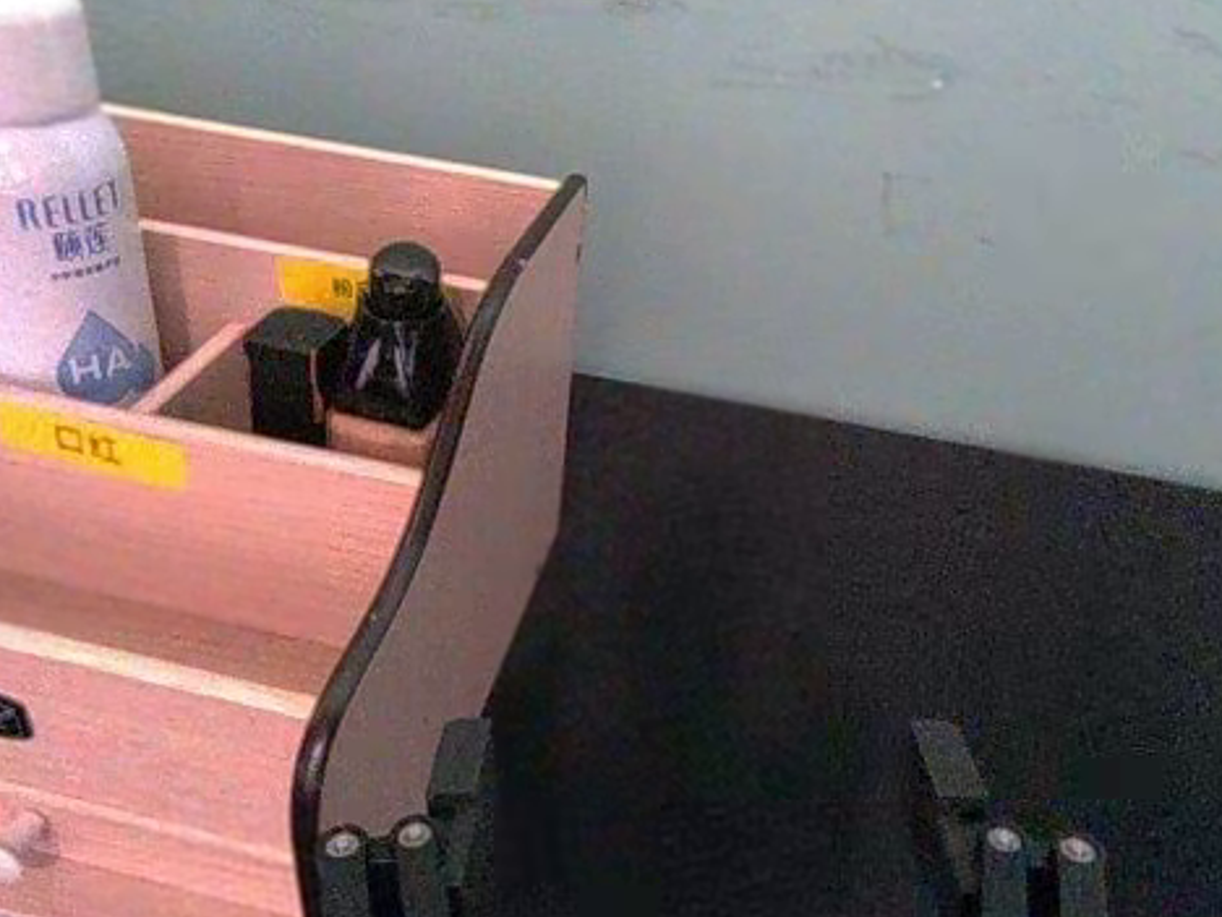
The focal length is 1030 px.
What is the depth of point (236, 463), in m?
0.238
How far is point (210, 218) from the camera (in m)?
0.336
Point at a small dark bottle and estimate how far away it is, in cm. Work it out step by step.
Pixel: (408, 338)
Edge pixels: (385, 422), (429, 252)
Size in pixels = sqrt((429 - 385)^2 + (422 - 252)^2) = 176 px
Real size: about 4.2 cm
Distance = focal length * real size / size in pixels = 1030 * 4.2 / 176 = 24.6 cm
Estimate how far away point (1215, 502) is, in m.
0.448
